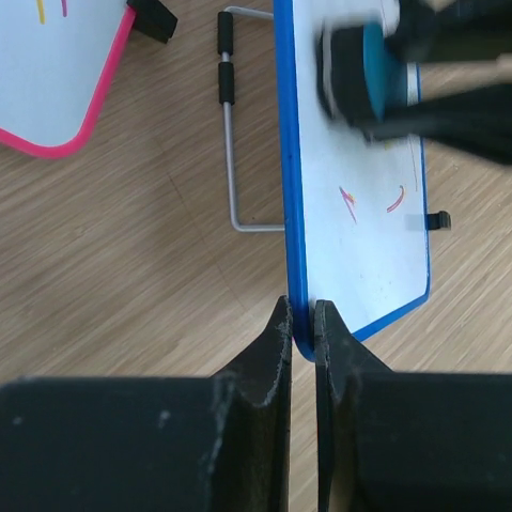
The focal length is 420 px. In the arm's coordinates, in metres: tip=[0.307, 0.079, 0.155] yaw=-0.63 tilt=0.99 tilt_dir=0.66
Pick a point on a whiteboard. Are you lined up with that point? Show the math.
Whiteboard: pixel (42, 49)
Where the gripper would land if lowered vertically: (225, 295)
Gap right in the image ≈ -0.102 m
Gap up in the image ≈ 0.123 m
Image right, in the arm's axes = (cos(yaw), sin(yaw)) = (cos(-0.63), sin(-0.63)) = (0.808, -0.589)
Image up, in the arm's axes = (-sin(yaw), cos(yaw)) = (0.589, 0.808)
Move = gap right × image right + gap up × image up = -0.102 × (0.808, -0.589) + 0.123 × (0.589, 0.808) = (-0.010, 0.159) m
Target = tip + move = (0.307, 0.079) + (-0.010, 0.159) = (0.297, 0.238) m
Length of the move = √((-0.010)² + 0.159²) = 0.159 m
Lined up (within 0.02 m)? 0.159 ≥ 0.02, so no
